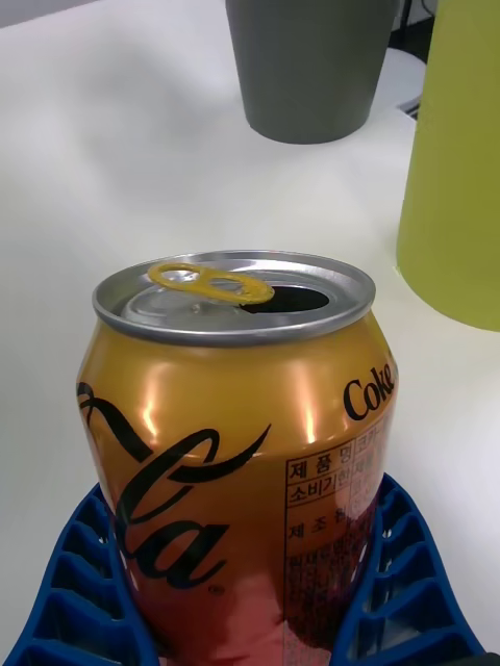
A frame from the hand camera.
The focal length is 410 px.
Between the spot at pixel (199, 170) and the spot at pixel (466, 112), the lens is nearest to the spot at pixel (466, 112).
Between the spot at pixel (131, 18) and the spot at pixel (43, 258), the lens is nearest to the spot at pixel (43, 258).
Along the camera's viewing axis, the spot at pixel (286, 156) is 49.2cm out.
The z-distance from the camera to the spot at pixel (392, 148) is 48.3cm.
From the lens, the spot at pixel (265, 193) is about 45.8cm away.
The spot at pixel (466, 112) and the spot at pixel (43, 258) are 38.6cm apart.
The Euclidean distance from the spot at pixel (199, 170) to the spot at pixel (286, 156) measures 10.7cm.
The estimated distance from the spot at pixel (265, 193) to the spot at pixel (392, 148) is 16.7cm.
